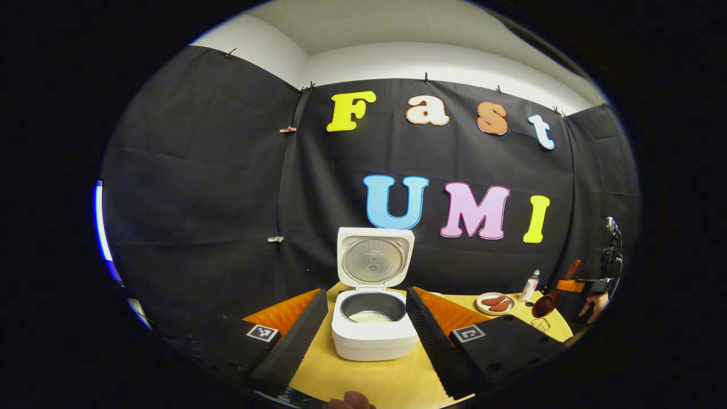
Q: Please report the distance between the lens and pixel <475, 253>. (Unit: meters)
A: 0.811 m.
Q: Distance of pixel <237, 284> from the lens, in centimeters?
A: 72.3 cm.
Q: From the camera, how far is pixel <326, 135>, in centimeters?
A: 102.6 cm.
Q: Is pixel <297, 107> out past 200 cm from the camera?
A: No.
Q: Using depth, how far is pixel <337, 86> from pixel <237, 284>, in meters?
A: 1.547 m.
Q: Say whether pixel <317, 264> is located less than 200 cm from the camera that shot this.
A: Yes.
